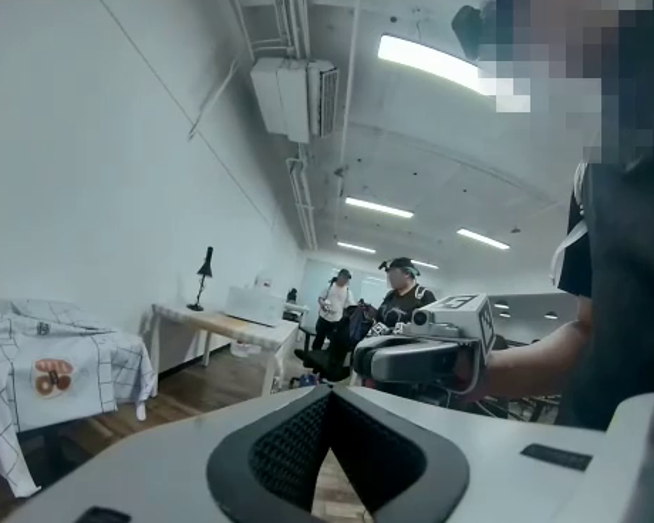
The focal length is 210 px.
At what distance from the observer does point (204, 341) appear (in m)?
2.229

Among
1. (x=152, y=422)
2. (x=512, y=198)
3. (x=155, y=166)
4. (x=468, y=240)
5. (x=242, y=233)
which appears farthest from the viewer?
(x=468, y=240)

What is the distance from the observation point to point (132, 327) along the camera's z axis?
3.893 feet

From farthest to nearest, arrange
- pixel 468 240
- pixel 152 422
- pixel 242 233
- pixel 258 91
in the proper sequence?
pixel 468 240
pixel 242 233
pixel 258 91
pixel 152 422

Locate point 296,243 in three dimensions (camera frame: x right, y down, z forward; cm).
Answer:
(-90.9, -53.5, 635.3)

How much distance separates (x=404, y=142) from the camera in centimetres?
295.1

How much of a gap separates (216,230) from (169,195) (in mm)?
809

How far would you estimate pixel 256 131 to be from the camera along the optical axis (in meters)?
2.539

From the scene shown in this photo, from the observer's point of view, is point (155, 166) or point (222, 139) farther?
point (222, 139)

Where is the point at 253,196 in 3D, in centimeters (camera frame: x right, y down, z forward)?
(-104.6, -93.8, 295.5)

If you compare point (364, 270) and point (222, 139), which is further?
point (364, 270)

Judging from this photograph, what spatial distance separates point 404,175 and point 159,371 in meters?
4.643

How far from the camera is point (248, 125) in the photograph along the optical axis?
2.282 m

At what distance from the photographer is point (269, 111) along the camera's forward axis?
6.759 ft

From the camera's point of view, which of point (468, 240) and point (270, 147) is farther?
point (468, 240)

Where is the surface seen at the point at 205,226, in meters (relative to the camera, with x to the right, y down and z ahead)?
(-1.198, -0.357, 1.959)

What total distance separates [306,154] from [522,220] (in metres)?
4.856

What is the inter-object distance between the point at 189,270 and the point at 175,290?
0.808 feet

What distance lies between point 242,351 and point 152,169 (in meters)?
2.521

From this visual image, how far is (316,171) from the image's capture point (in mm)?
4362

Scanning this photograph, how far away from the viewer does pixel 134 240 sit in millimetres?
1144

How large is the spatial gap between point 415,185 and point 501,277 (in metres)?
3.822

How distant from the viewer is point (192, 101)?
129.3 cm
